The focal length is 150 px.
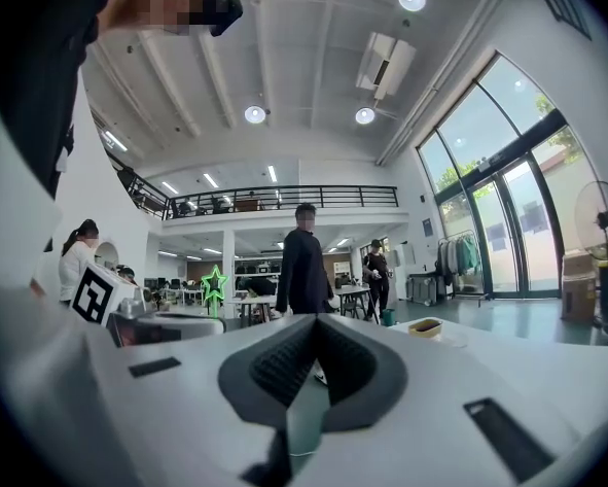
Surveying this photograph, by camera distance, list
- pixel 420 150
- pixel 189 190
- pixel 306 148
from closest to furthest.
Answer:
pixel 420 150 → pixel 306 148 → pixel 189 190

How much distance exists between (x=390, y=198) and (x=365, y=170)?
1348 mm

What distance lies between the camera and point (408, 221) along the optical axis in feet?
13.945

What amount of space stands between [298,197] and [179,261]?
7387 millimetres

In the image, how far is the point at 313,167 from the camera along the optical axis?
495.7cm

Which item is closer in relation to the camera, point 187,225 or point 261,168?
point 187,225

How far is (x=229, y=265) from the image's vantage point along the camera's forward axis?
3895 millimetres

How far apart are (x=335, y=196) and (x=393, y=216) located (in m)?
1.921

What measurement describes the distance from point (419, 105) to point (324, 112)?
2956mm

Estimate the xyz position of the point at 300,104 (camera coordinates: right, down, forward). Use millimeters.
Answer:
(-182, -4535, 3995)

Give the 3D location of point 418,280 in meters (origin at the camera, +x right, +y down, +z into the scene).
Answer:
(2.980, 1.018, 3.431)

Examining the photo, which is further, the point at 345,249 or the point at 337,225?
the point at 345,249

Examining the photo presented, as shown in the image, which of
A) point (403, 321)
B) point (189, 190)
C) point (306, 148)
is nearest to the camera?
point (403, 321)

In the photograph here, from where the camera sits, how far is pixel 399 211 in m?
4.256

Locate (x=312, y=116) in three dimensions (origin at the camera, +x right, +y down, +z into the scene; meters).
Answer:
(0.212, -4.271, 4.300)

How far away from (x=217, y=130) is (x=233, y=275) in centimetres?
549.5

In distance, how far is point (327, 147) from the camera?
492.9cm

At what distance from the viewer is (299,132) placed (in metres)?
4.868

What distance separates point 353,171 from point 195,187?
7620 mm

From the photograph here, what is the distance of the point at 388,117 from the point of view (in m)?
3.882

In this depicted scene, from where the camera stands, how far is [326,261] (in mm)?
7842

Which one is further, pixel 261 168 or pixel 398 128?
pixel 261 168

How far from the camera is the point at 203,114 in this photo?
157.29 inches
